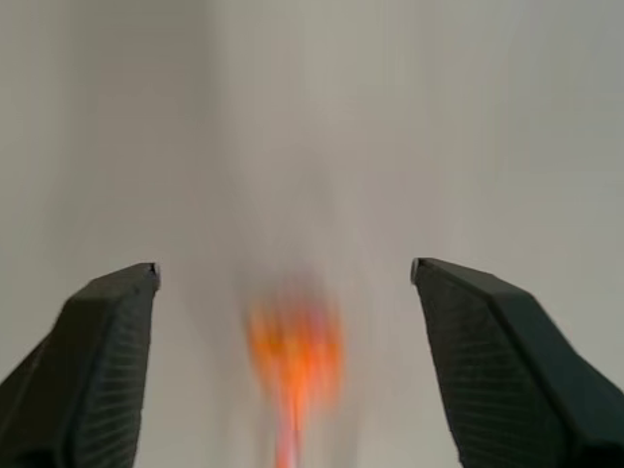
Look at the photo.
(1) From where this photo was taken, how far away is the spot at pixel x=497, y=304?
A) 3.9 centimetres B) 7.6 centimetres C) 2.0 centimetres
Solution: B) 7.6 centimetres
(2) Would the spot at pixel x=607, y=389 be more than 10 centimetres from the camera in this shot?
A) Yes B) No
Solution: B) No
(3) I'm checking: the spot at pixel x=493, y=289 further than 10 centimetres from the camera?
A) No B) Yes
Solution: A) No
